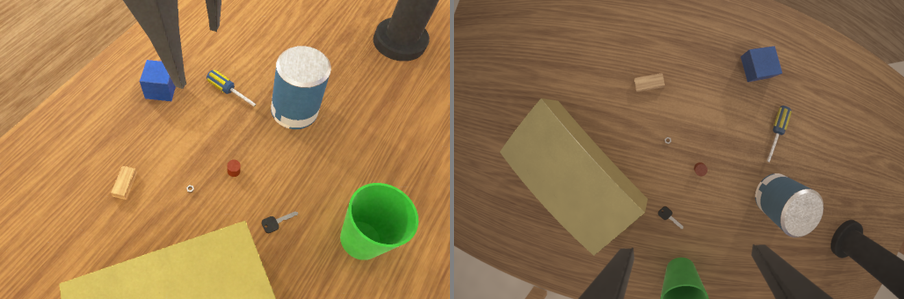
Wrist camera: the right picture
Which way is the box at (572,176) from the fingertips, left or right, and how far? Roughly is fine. left by 6 inches
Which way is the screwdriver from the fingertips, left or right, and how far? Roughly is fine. right by 6 inches
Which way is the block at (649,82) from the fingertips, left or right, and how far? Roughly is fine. left by 2 inches
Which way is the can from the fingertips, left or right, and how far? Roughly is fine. right by 6 inches
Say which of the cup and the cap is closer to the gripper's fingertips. the cap
